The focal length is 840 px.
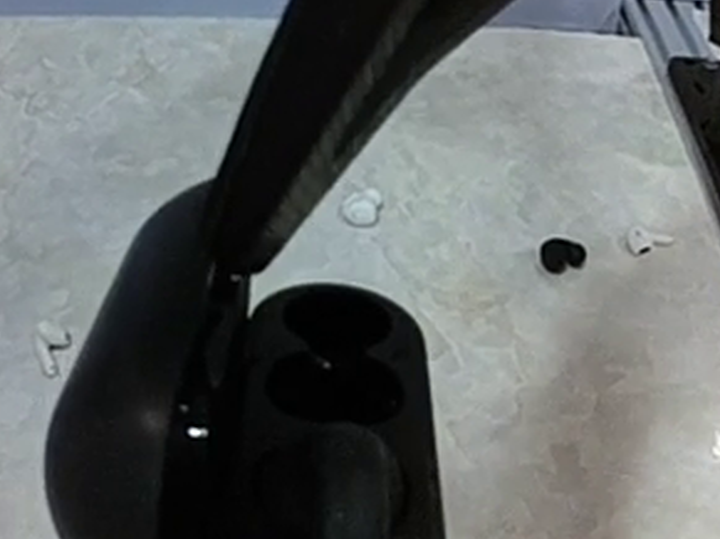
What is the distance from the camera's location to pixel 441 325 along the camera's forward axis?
45.0cm

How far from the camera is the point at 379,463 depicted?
8.0 centimetres

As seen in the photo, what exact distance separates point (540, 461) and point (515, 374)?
5.3 centimetres

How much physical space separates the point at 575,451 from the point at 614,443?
0.068 feet

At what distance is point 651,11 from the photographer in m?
0.698

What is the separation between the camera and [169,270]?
8.6 cm

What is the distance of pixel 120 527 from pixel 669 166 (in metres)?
0.540

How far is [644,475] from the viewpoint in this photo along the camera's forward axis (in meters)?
0.384

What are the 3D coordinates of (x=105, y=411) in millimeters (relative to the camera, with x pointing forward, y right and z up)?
(70, -22, -13)

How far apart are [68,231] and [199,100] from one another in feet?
0.506

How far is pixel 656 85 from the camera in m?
0.616

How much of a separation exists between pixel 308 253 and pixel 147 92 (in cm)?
20.7

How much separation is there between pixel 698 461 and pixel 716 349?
7.5 cm

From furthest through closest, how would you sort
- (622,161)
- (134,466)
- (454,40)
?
(622,161) > (454,40) > (134,466)

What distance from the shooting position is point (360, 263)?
18.92 inches

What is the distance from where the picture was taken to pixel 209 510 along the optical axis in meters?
0.079

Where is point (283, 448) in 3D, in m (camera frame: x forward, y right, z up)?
(0.083, -0.008, -0.018)

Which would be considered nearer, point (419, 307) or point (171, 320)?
point (171, 320)

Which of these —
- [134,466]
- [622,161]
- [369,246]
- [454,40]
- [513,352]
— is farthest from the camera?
[622,161]

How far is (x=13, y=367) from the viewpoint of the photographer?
0.420 metres

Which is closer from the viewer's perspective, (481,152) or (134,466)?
(134,466)

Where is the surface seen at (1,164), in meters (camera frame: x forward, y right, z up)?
(0.536, -0.245, 0.068)

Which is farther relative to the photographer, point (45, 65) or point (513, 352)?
point (45, 65)
